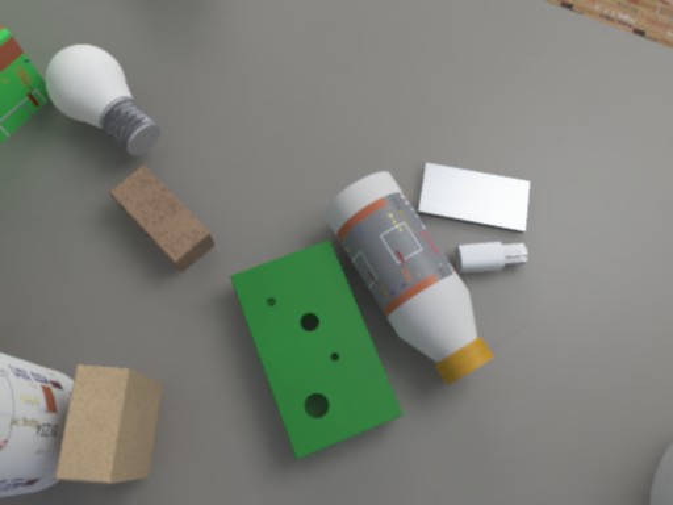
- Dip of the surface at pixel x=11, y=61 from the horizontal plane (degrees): 90
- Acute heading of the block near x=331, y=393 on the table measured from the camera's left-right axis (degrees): 68
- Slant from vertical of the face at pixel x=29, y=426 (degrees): 0
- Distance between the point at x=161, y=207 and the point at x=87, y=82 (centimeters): 9
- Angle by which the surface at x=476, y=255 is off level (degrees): 2
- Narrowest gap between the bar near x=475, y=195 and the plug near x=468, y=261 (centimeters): 1
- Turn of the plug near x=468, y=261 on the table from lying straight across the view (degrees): 6
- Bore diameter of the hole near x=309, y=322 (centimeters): 1
